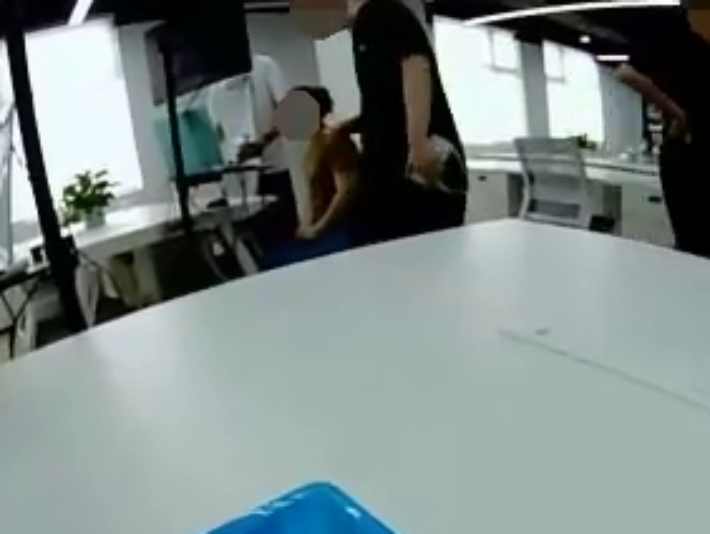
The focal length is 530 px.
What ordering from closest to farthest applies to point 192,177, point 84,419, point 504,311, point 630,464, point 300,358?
1. point 630,464
2. point 84,419
3. point 300,358
4. point 504,311
5. point 192,177

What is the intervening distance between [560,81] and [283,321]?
641.8cm

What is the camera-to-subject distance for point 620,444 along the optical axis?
0.985 feet

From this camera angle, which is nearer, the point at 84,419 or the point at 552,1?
the point at 84,419

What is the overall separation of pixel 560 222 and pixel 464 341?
2542 millimetres

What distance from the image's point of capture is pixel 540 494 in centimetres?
26.1

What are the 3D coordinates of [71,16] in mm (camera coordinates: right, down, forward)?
(-2112, -2185, 3486)

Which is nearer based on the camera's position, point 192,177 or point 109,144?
point 192,177

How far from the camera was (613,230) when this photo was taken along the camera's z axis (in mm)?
2658

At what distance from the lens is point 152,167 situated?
14.028ft

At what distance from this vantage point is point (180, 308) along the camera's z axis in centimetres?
69.7

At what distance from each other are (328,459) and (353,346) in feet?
0.610

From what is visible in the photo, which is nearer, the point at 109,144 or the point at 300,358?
the point at 300,358

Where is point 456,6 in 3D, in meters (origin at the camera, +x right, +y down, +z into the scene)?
(1.006, -2.743, 4.922)

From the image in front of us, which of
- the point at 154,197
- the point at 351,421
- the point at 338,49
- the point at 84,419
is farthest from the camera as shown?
the point at 154,197

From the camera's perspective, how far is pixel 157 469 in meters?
0.318

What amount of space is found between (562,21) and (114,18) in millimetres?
4379

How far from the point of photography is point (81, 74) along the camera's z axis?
3.824 meters

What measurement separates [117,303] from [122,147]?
222.2 centimetres

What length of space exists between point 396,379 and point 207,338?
24.3cm

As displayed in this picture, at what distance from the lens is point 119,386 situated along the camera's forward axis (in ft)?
1.515

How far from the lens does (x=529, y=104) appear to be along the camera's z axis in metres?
5.841

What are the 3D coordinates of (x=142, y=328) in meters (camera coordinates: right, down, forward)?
(-0.270, 0.068, 0.640)
